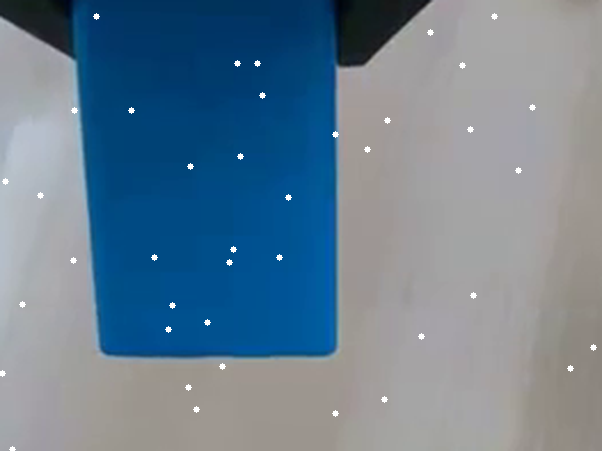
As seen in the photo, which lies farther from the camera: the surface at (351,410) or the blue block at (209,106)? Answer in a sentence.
It would be the surface at (351,410).
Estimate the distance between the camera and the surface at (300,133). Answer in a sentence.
The surface at (300,133) sits about 8.6 cm away.
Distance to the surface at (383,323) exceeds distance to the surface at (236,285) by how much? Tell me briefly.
Around 11.2 cm, I think.
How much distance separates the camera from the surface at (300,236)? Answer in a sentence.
I'd estimate 8.9 cm.
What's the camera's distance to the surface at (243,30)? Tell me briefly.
Looks like 8.2 cm.
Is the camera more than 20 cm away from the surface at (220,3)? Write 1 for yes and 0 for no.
0
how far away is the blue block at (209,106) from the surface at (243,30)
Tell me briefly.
roughly 1.0 cm
